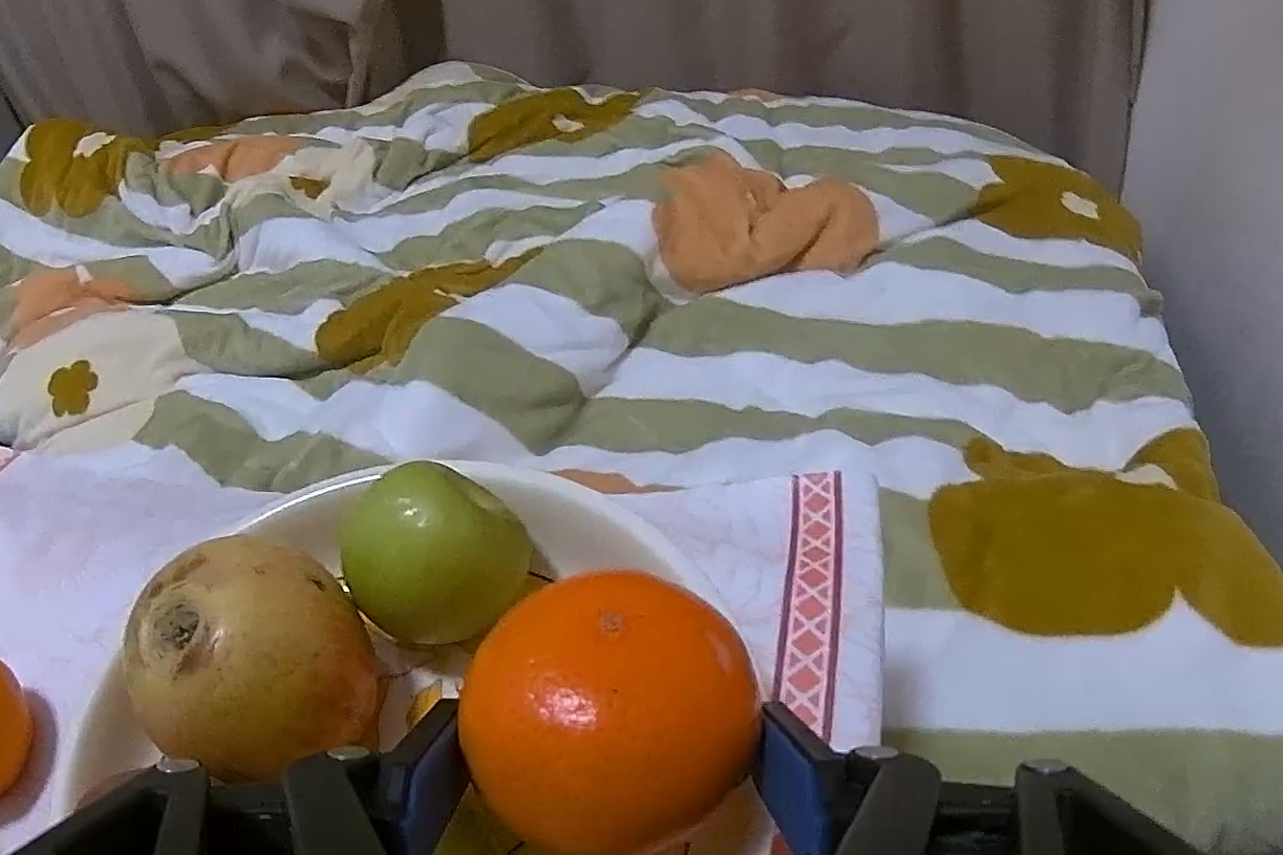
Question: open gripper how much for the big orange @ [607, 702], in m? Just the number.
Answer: 0.047

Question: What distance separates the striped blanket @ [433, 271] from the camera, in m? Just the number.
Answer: 0.724

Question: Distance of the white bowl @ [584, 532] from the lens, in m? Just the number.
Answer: 0.227

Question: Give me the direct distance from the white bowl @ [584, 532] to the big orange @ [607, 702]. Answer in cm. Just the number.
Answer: 11.4

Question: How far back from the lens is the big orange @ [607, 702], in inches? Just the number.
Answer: 4.6

